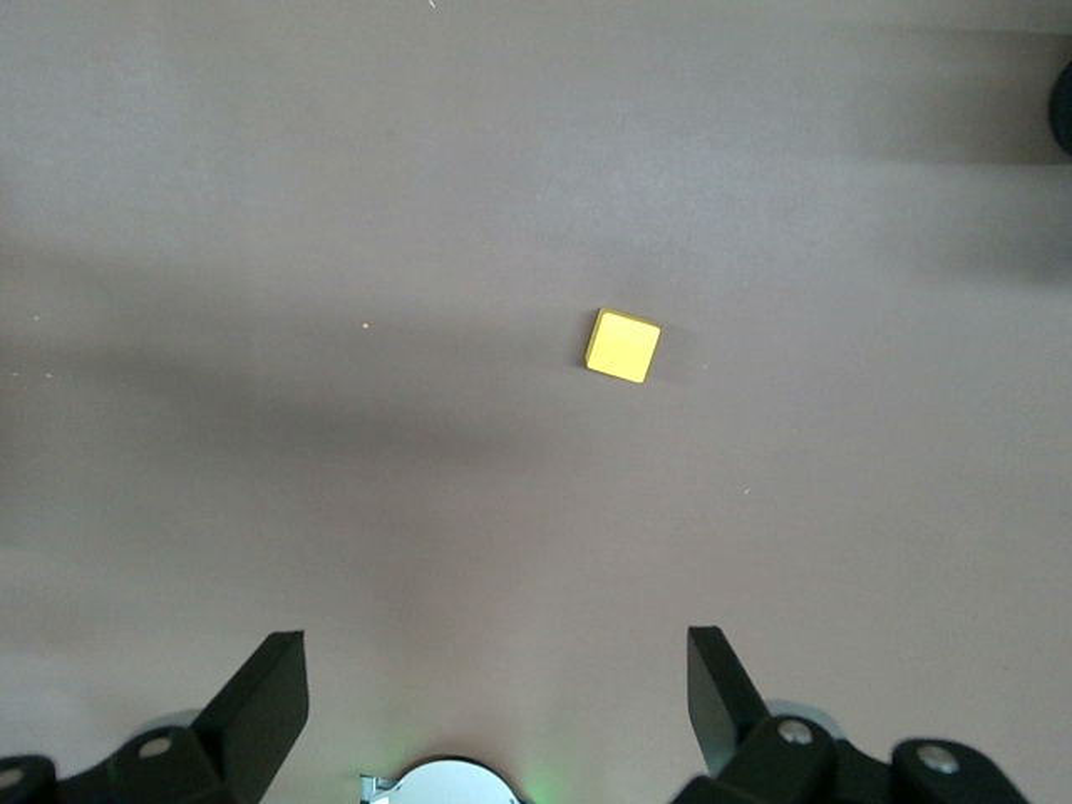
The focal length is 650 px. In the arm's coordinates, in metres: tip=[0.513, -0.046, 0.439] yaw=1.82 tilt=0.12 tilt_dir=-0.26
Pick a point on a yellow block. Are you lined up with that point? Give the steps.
Yellow block: pixel (623, 342)
Where the gripper would land: (552, 361)
Error right in the image ≈ 0.061 m
Error up in the image ≈ 0.025 m
Image right, in the arm's axes = (cos(yaw), sin(yaw)) = (cos(1.82), sin(1.82)) = (-0.247, 0.969)
Image up, in the arm's axes = (-sin(yaw), cos(yaw)) = (-0.969, -0.247)
Move = error right × image right + error up × image up = 0.061 × (-0.247, 0.969) + 0.025 × (-0.969, -0.247) = (-0.039, 0.053) m
New position = tip + move = (0.513, -0.046) + (-0.039, 0.053) = (0.474, 0.007) m
Distance to move = √((-0.039)² + 0.053²) = 0.066 m
Lined up (within 0.02 m)? 0.066 ≥ 0.02, so no
